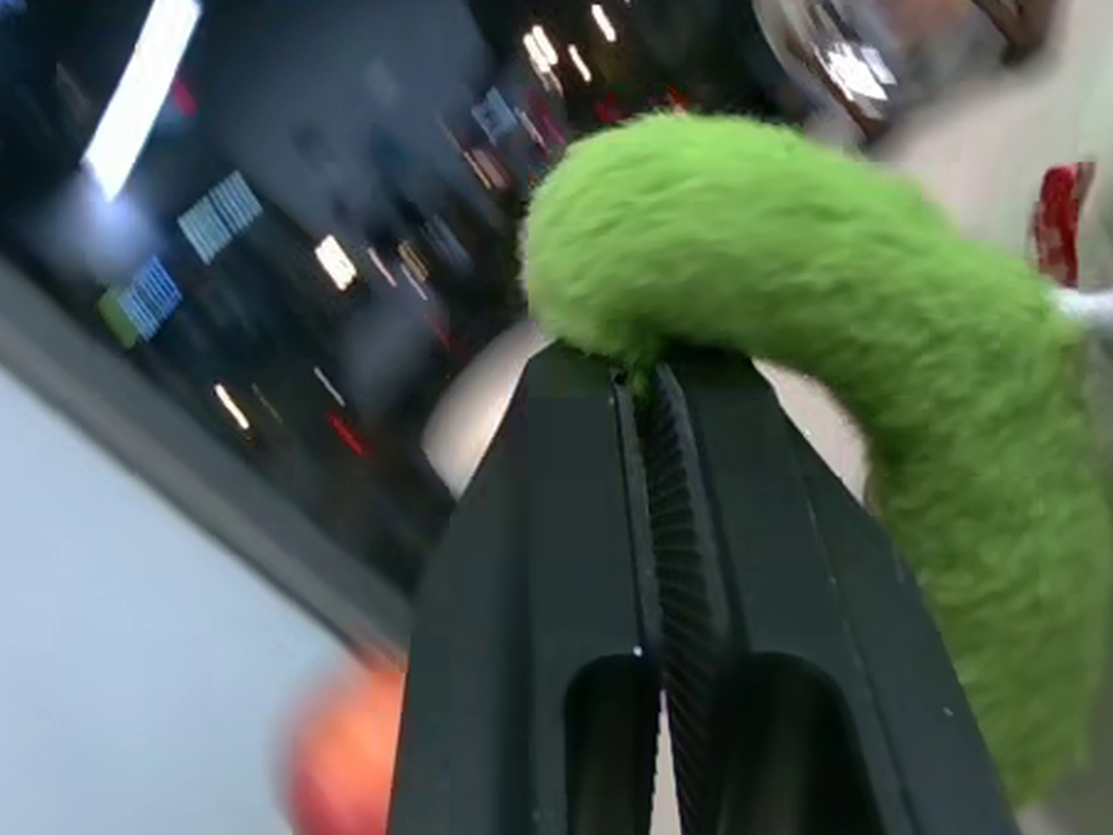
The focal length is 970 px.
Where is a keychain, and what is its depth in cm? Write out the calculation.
Location: (922, 330)
Edge pixels: (620, 127), (1106, 621)
Size in pixels = √((1106 - 620)² + (621 - 127)²) = 693 px
True size ≈ 6.3 cm
Depth = focal length × true size / size in pixels = 970 × 6.3 / 693 = 8.8 cm
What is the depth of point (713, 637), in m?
0.062
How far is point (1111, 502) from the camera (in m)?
0.087
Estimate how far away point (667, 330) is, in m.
0.083
